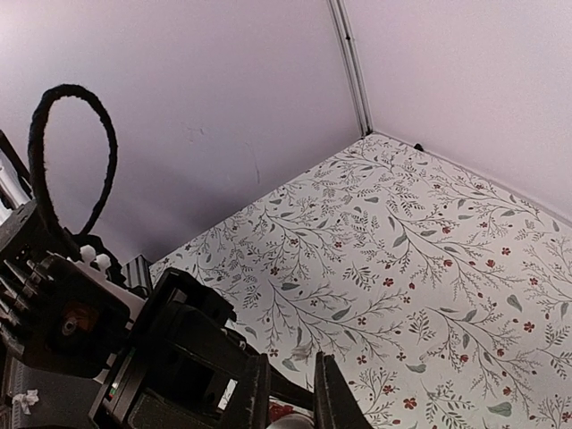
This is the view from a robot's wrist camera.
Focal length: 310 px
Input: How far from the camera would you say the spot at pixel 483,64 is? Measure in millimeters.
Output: 431 mm
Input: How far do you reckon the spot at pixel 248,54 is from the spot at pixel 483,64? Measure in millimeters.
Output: 501 mm
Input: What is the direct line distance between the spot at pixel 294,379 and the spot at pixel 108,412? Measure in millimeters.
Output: 103 mm
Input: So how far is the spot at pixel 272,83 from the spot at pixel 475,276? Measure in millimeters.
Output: 602 mm
